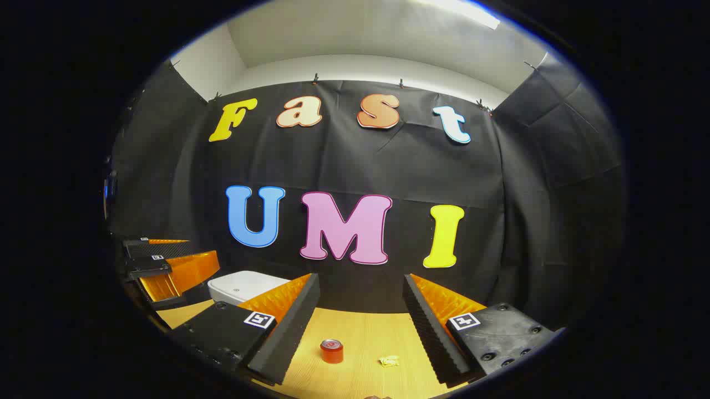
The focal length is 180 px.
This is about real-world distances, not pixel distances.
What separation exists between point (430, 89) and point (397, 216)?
1066 millimetres

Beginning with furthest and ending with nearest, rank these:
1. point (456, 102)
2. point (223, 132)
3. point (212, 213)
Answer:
point (456, 102) > point (223, 132) > point (212, 213)

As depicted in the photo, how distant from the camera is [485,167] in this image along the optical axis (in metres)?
0.717

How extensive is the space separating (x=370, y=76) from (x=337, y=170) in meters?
0.915

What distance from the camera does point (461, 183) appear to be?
0.696 metres

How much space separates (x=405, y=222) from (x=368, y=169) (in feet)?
0.923

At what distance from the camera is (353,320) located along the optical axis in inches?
24.47

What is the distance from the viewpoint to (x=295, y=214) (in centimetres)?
67.7

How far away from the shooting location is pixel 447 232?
661mm

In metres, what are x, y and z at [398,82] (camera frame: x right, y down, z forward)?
(0.281, -0.955, 0.918)

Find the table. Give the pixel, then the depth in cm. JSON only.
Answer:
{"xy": [365, 332], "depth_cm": 52.4}

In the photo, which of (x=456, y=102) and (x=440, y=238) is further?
(x=456, y=102)

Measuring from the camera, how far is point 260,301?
3.34 inches

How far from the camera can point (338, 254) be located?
25.92 inches

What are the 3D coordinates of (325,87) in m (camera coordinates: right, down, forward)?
(-0.192, -0.787, 0.813)

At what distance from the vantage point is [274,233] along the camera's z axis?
66.7 centimetres

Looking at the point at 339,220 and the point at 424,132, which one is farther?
the point at 424,132

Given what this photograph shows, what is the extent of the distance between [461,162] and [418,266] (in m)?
0.573
